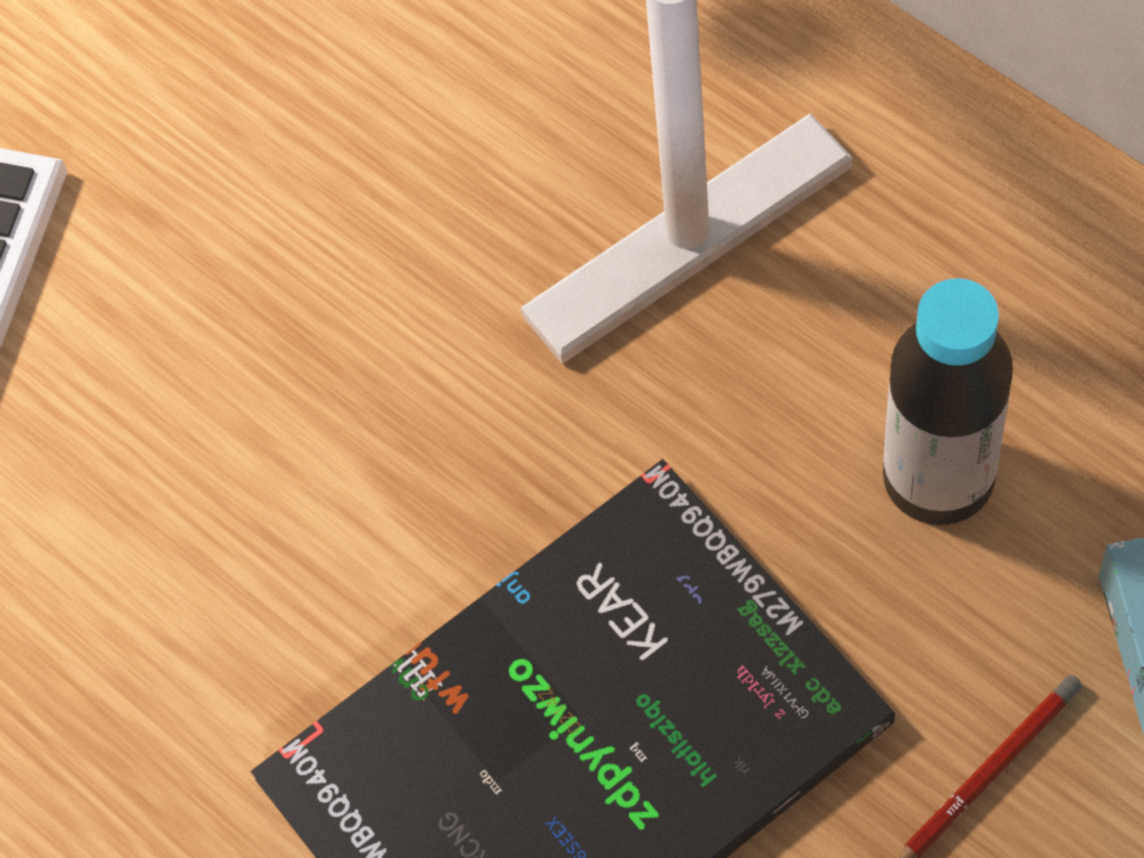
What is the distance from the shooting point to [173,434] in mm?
1160

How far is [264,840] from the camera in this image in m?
1.08

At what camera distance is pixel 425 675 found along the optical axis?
109.0 cm

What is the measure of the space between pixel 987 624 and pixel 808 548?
80 mm

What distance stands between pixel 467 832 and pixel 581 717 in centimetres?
6.5

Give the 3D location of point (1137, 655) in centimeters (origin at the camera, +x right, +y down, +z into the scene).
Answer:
(22.3, 8.9, 105.0)

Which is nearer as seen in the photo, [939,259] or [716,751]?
[716,751]

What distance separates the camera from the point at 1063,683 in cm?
107.4

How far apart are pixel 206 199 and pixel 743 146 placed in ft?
0.80

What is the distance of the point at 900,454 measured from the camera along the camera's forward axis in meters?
1.07

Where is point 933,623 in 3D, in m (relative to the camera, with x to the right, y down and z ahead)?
(0.149, 0.080, 1.096)

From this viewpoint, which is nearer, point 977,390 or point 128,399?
point 977,390

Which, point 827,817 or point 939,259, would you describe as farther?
point 939,259

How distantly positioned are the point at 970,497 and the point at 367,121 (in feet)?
1.09

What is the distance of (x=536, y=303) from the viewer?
1.16 metres

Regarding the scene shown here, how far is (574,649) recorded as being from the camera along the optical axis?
1.09m

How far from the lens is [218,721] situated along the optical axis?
3.612 feet

